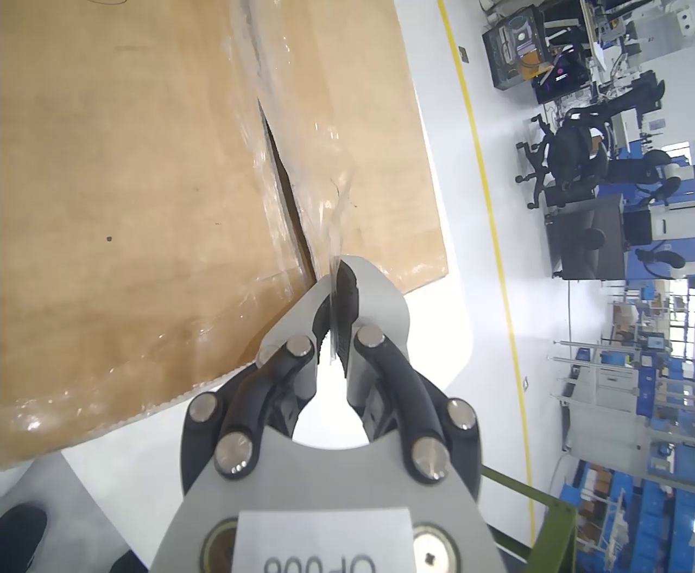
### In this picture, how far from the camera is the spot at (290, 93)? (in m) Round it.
0.12 metres.

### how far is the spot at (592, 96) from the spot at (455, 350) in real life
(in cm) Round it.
393 centimetres.

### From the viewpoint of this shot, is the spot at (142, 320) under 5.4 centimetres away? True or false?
False.

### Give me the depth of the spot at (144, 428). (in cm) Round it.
22 centimetres.

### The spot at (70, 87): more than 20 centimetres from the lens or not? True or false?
False.

